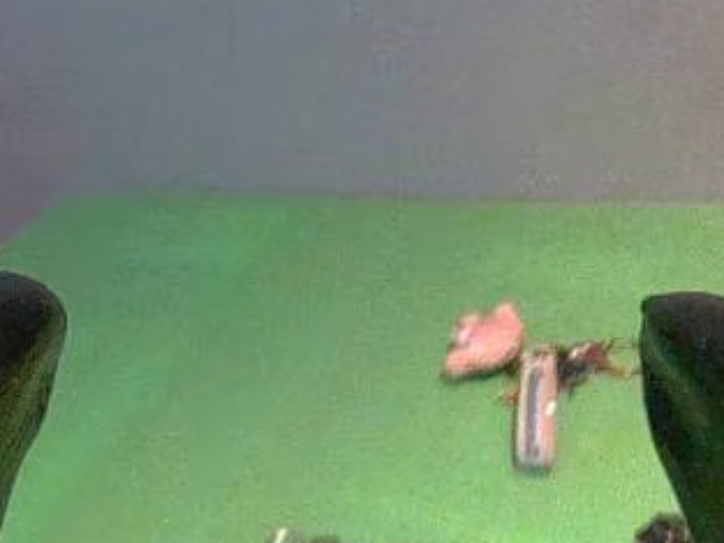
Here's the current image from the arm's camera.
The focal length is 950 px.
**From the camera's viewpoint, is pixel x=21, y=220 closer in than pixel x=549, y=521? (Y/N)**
N

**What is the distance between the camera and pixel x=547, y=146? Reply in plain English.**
The z-distance from the camera to pixel x=547, y=146 is 59.5 cm.

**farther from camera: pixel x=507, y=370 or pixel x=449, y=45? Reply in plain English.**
Given pixel x=507, y=370 and pixel x=449, y=45, the farther one from the lens is pixel x=449, y=45.

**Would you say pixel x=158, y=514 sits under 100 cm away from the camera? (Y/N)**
Y

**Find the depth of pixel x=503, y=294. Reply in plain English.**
The range from the camera to pixel x=503, y=294 is 54.5 cm.

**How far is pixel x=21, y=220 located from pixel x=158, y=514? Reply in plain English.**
The actual distance between pixel x=21, y=220 and pixel x=158, y=514 is close to 43.9 cm.

